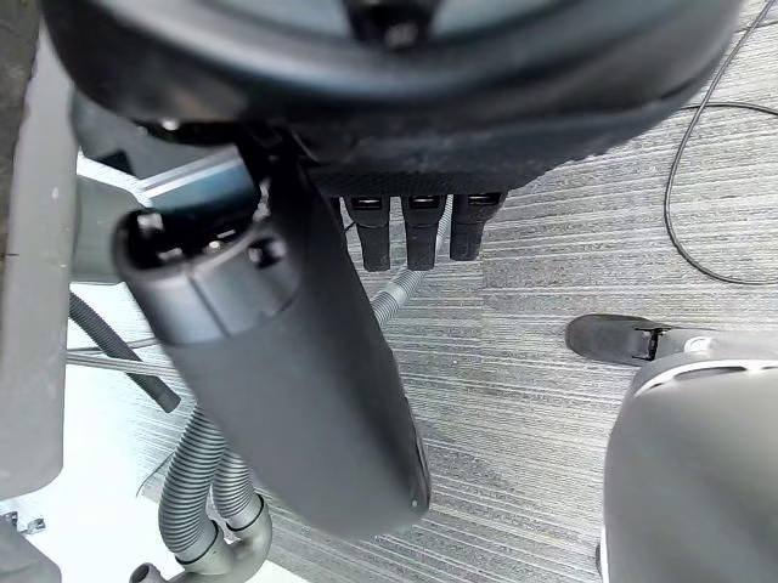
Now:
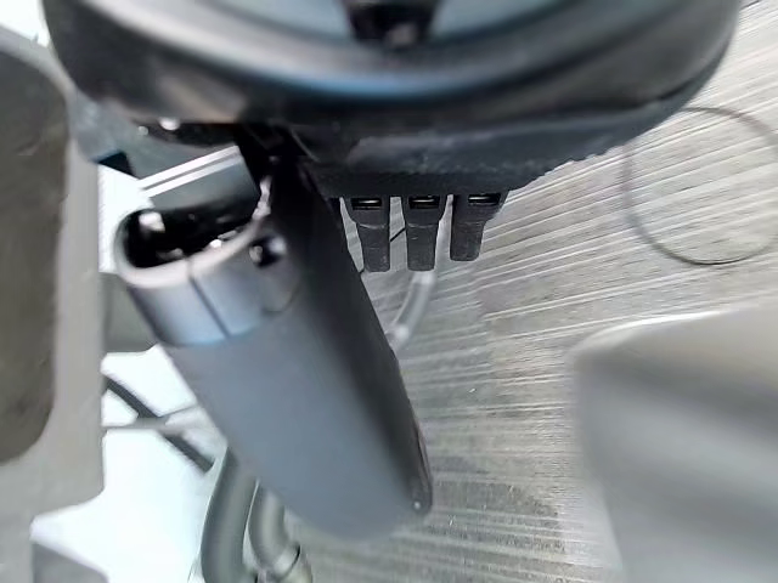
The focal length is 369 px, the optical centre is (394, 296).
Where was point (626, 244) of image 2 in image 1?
[651, 243]
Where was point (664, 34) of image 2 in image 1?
on the gripper
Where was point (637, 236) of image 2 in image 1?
[664, 236]
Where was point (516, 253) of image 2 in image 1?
[530, 229]
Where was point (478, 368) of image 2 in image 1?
[465, 341]
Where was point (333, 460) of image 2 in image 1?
moved
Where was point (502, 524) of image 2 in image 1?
[459, 490]
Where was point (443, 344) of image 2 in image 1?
[433, 309]
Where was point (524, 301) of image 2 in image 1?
[528, 282]
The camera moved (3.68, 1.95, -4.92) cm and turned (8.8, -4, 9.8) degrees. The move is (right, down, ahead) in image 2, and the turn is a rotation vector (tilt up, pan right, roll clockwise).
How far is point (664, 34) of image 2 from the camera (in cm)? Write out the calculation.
Same point in image 1: it moves with the camera, so can't triangulate
Depth ≈ 4.3 cm
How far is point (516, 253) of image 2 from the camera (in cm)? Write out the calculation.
Same point in image 1: (530, 229)
Lens distortion: small
With the camera's turn undone = (530, 229) rotated by (-8.8, 4, -9.8) degrees = (548, 261)
Disparity in x = 548 − 516 = 32 px
Pixels from centre = 548 − 394 = 154 px
Depth = (focal length × move right − pixels from centre × move ahead) / disparity = (369 × 3.68 − 154 × (-4.92)) / 32 = (1357.92 − (-757.68)) / 32 = 2115.6 / 32 = 66.1 cm
